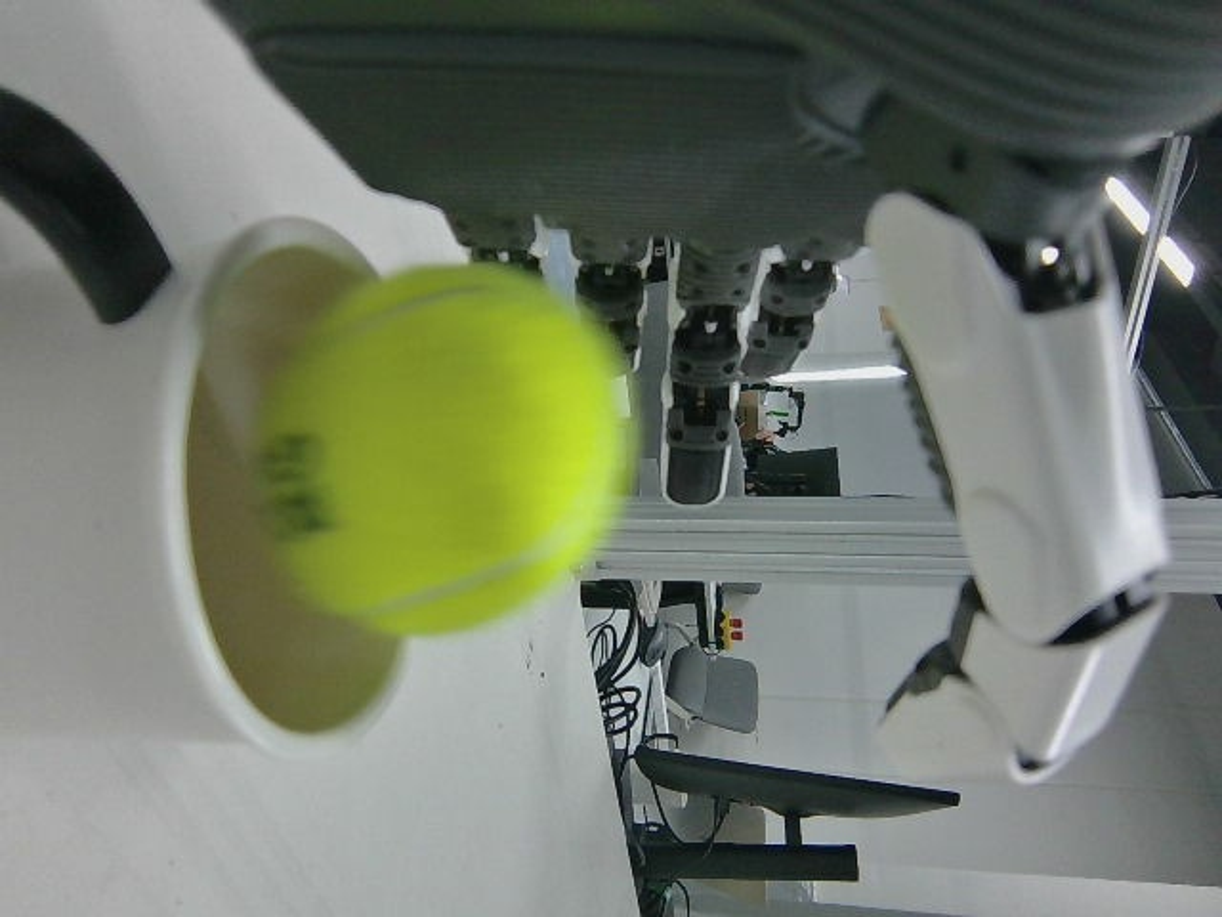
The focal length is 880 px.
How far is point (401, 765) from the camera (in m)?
0.402
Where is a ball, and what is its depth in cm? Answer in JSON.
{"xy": [442, 449], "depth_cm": 13.4}
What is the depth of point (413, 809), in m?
0.413
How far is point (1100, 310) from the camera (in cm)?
8.4
